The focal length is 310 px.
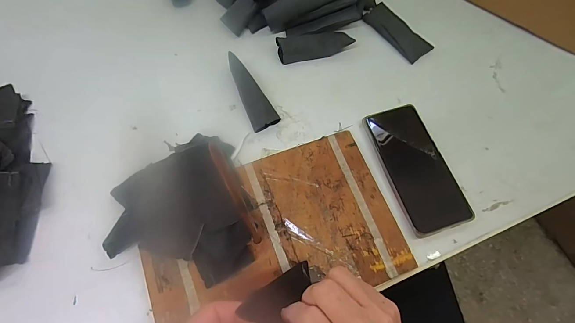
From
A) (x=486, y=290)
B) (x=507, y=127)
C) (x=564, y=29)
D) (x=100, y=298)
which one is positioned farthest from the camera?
(x=486, y=290)

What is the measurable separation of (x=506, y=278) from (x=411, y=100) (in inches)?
40.20

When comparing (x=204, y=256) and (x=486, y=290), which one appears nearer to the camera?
(x=204, y=256)

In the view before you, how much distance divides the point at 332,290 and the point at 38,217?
1.112 feet

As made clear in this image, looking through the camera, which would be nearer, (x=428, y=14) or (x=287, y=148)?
(x=287, y=148)

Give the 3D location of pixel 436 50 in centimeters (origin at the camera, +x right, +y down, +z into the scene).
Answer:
(21.9, -16.3, 45.6)

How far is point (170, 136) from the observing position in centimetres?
39.4

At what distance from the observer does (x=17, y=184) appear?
344 millimetres

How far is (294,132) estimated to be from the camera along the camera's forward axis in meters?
0.40

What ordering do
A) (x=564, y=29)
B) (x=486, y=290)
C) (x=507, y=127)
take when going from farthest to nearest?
(x=486, y=290), (x=564, y=29), (x=507, y=127)

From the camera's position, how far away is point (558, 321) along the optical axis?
1039 millimetres

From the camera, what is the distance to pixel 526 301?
41.89 inches

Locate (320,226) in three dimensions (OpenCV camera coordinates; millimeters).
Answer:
(37, 73, 347)

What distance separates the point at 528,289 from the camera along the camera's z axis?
1.08 meters

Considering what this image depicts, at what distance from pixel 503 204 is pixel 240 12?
42.9 centimetres

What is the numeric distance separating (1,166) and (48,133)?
62 mm

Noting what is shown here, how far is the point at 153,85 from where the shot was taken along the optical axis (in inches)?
16.85

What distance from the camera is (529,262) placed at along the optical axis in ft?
3.60

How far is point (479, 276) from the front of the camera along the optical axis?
1.10 metres

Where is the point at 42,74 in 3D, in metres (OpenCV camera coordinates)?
(-0.340, -0.120, 0.430)

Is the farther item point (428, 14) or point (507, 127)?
point (428, 14)

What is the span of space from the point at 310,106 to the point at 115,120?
10.12 inches

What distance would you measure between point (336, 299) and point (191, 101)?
12.60 inches
